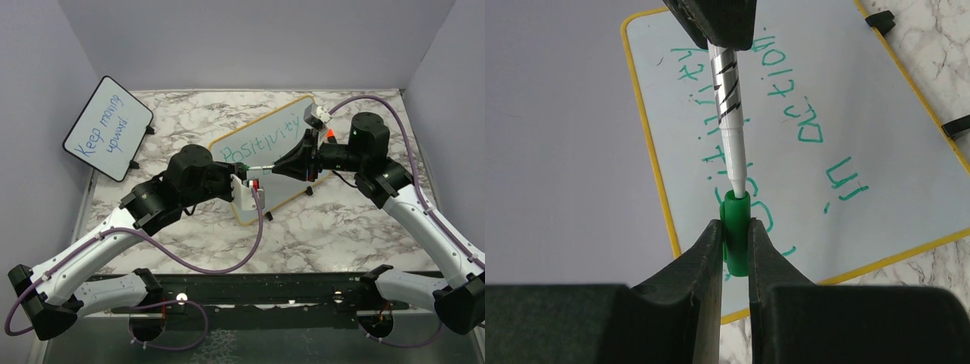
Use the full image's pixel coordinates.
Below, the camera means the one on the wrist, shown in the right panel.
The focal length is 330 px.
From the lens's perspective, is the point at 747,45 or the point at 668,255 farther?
the point at 668,255

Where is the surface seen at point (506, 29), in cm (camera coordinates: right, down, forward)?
(-35.5, -24.6, 55.6)

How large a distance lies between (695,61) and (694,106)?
58mm

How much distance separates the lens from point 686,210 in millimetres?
287

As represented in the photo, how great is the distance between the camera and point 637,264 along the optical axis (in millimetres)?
697

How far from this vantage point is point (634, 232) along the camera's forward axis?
2.270 ft

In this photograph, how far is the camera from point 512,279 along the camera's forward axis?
1.868ft

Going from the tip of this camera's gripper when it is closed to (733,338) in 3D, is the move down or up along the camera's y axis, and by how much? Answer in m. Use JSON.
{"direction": "down", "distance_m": 0.267}

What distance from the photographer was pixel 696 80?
34.6 centimetres

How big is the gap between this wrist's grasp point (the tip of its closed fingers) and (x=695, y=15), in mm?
87

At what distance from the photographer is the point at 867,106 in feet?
1.049

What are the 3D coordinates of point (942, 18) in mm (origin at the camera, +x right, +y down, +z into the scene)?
(228, -174, 329)

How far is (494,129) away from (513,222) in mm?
154

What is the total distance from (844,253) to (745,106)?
0.169 metres

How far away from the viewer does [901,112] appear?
313 millimetres

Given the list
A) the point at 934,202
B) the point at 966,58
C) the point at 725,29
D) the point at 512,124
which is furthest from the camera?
the point at 512,124

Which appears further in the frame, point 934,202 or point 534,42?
point 534,42

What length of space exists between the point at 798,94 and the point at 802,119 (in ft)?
0.098

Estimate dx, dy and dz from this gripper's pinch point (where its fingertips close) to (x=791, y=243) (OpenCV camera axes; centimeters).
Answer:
(4.9, 3.0, 11.9)

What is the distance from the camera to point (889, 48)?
0.349m

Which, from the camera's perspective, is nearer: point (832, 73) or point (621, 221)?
point (832, 73)

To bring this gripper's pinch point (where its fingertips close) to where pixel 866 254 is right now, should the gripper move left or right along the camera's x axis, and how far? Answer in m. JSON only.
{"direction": "right", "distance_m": 0.109}

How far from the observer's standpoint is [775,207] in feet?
0.927

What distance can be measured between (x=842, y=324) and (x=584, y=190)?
0.661 m

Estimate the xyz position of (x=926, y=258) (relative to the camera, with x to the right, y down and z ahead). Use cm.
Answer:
(21.4, 8.3, 33.5)

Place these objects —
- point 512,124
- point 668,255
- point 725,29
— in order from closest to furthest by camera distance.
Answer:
point 725,29
point 512,124
point 668,255

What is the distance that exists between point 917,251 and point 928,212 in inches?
1.48
